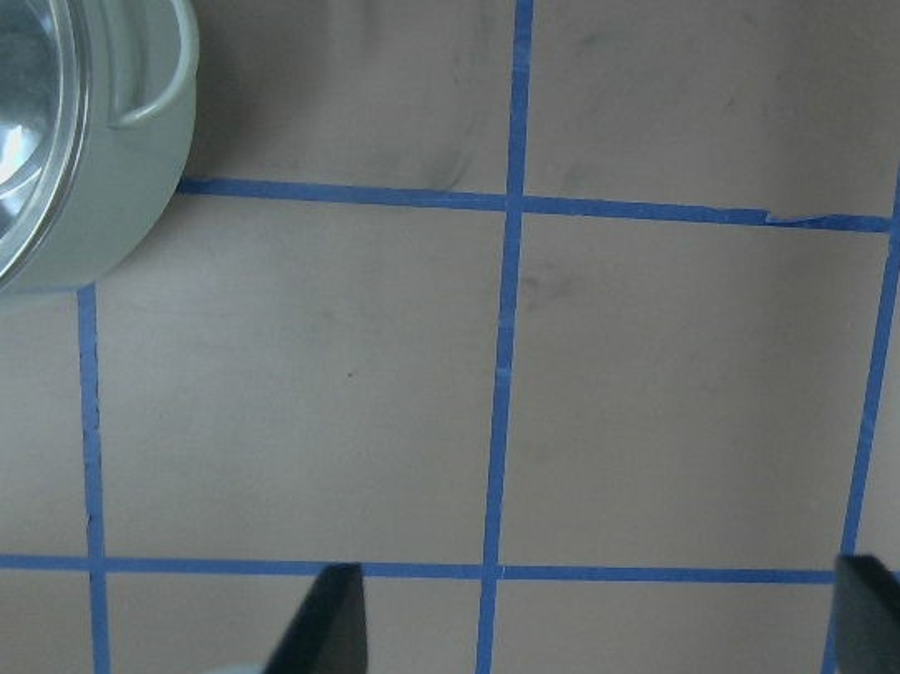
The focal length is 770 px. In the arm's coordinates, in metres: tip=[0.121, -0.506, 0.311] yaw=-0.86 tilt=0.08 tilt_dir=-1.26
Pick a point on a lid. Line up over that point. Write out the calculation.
Lid: pixel (24, 135)
Going straight down, the gripper lands at: (520, 327)
Gap right in the image ≈ -0.247 m
Gap up in the image ≈ 0.114 m
Image right, in the arm's axes = (cos(yaw), sin(yaw)) = (cos(-0.86), sin(-0.86)) = (0.652, -0.758)
Image up, in the arm's axes = (-sin(yaw), cos(yaw)) = (0.758, 0.652)
Move = gap right × image right + gap up × image up = -0.247 × (0.652, -0.758) + 0.114 × (0.758, 0.652) = (-0.075, 0.262) m
Goal = tip + move = (0.121, -0.506) + (-0.075, 0.262) = (0.046, -0.244) m
Distance to move = √((-0.075)² + 0.262²) = 0.273 m
Lined up before moving (within 0.02 m)? 0.273 ≥ 0.02, so no
